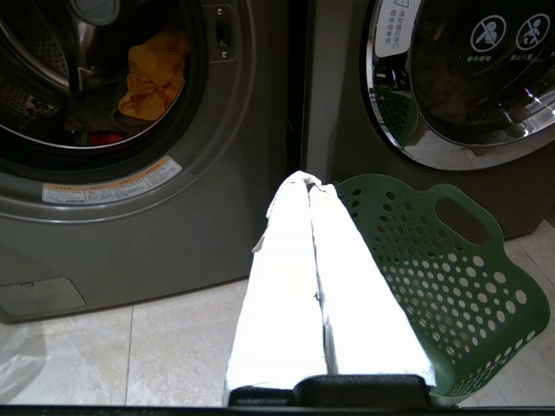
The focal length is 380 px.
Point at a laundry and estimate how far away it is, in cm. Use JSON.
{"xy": [152, 74], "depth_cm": 76.9}
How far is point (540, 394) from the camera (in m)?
0.708
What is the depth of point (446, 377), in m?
0.721
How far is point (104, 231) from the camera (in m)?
0.670
